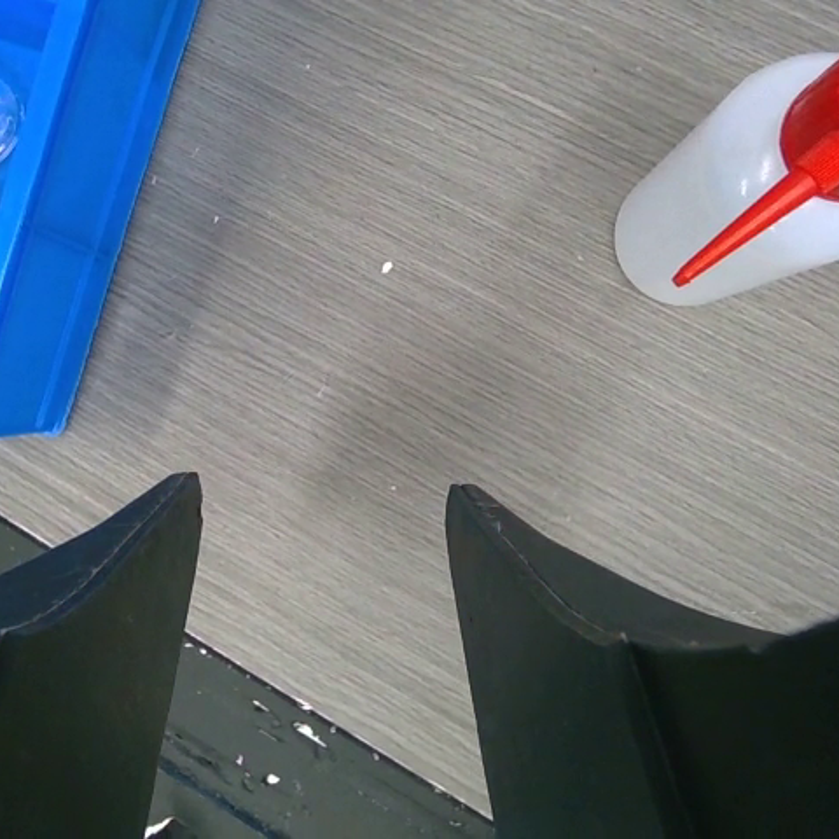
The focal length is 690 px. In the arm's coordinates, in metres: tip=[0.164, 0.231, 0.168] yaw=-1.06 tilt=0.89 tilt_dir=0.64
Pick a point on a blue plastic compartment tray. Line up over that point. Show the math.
Blue plastic compartment tray: at (37, 228)
Spot straight below the gripper: (379, 462)
Gap right in the picture ≈ -0.119 m
Gap up in the picture ≈ 0.087 m
Picture right, in the arm's axes = (cos(yaw), sin(yaw)) = (cos(-1.06), sin(-1.06)) = (0.489, -0.872)
Picture up, in the arm's axes = (-sin(yaw), cos(yaw)) = (0.872, 0.489)
Move = gap right × picture right + gap up × picture up = -0.119 × (0.489, -0.872) + 0.087 × (0.872, 0.489) = (0.018, 0.146) m
New position = tip + move = (0.164, 0.231) + (0.018, 0.146) = (0.182, 0.377) m
Length of the move = √(0.018² + 0.146²) = 0.147 m
Lined up to begin with (within 0.02 m)? 0.147 ≥ 0.02, so no
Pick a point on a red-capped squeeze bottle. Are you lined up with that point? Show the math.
Red-capped squeeze bottle: at (771, 193)
Spot straight below the gripper: (379, 462)
Gap right in the picture ≈ 0.100 m
Gap up in the picture ≈ 0.070 m
Picture right, in the arm's axes = (cos(yaw), sin(yaw)) = (cos(-1.06), sin(-1.06)) = (0.489, -0.872)
Picture up, in the arm's axes = (-sin(yaw), cos(yaw)) = (0.872, 0.489)
Move = gap right × picture right + gap up × picture up = 0.100 × (0.489, -0.872) + 0.070 × (0.872, 0.489) = (0.110, -0.053) m
New position = tip + move = (0.164, 0.231) + (0.110, -0.053) = (0.274, 0.178) m
Length of the move = √(0.110² + (-0.053)²) = 0.122 m
Lined up (within 0.02 m)? 0.122 ≥ 0.02, so no
